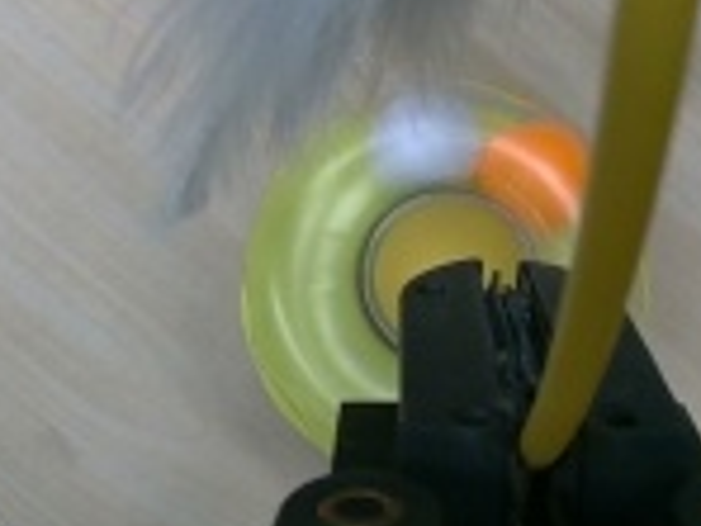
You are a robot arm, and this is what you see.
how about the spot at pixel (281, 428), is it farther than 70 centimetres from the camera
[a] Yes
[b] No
[b]
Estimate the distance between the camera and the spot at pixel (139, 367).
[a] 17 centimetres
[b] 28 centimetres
[b]
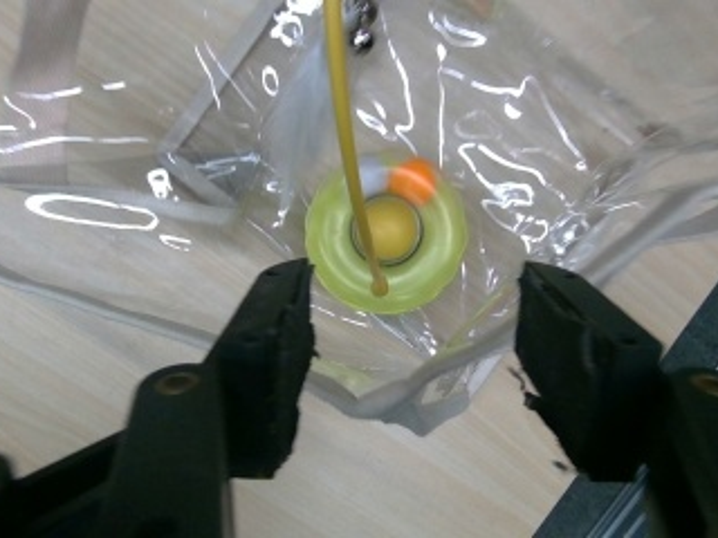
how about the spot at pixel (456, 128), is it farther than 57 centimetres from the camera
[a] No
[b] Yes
[a]
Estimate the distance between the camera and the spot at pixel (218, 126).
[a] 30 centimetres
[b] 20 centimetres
[a]
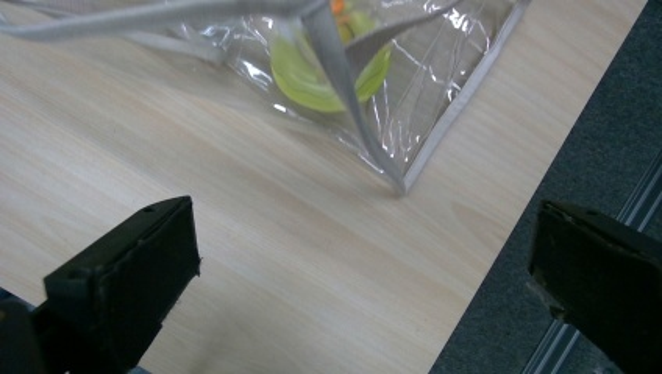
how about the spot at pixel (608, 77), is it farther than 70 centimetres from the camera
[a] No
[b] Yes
[b]
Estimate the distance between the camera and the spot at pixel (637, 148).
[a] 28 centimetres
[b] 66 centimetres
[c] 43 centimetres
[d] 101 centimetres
[d]
